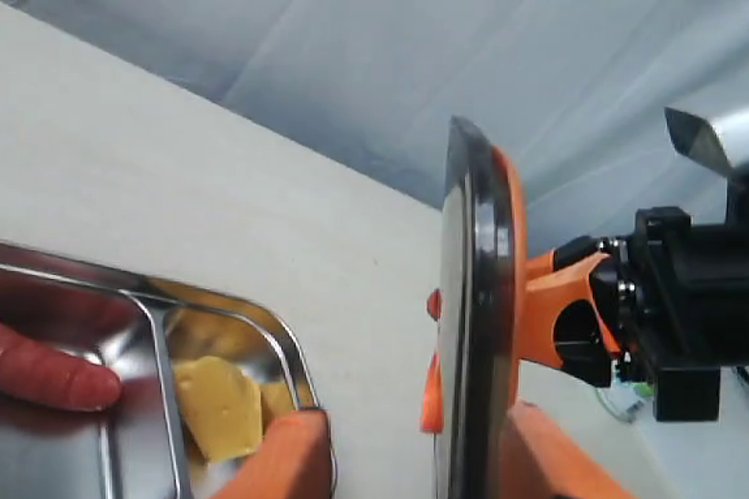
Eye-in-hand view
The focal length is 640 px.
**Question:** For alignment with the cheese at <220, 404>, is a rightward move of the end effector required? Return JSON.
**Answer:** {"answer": false}

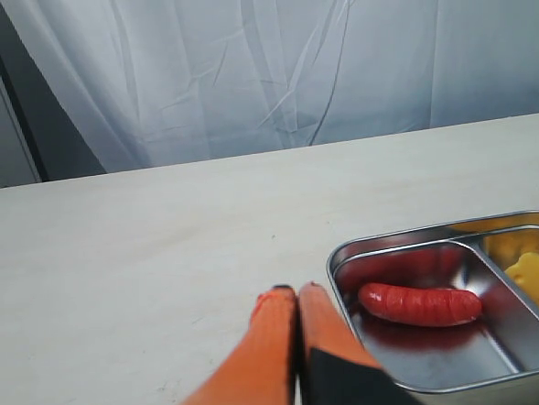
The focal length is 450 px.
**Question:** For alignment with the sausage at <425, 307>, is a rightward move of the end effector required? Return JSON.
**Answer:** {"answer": true}

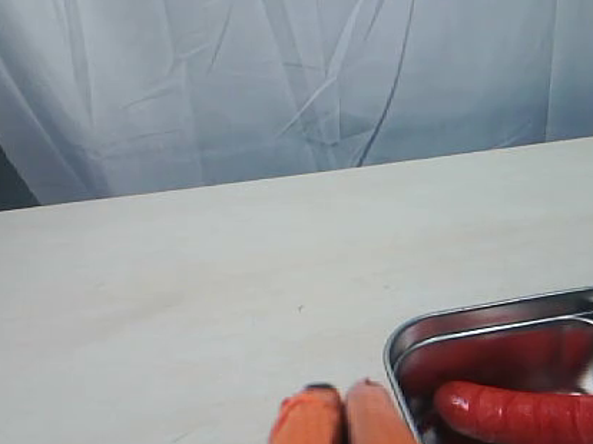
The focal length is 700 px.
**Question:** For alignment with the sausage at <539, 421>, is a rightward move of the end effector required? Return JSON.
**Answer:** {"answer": true}

